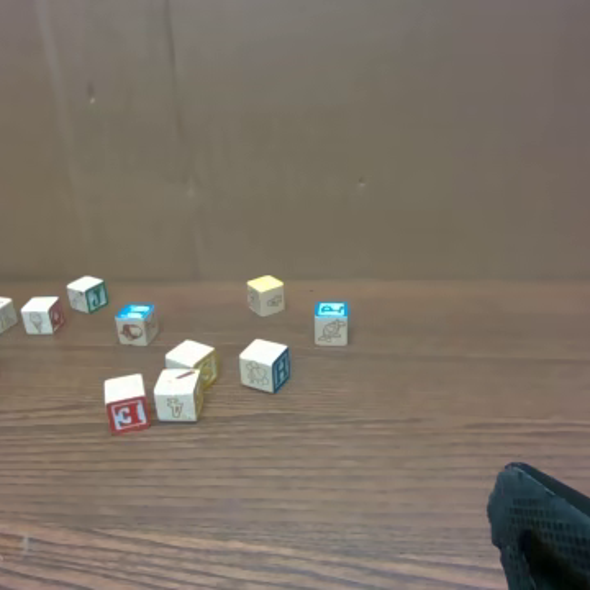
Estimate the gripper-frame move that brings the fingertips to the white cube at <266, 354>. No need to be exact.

Move 0.02 metres to the right, 0.15 metres down and 0.30 metres forward.

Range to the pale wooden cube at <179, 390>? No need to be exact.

Close to 0.40 metres.

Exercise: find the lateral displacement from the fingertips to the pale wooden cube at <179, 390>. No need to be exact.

Maybe 0.05 metres to the left.

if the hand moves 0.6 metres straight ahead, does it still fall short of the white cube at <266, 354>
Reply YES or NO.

NO

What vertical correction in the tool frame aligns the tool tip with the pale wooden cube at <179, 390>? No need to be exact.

The gripper should go 0.16 metres down.

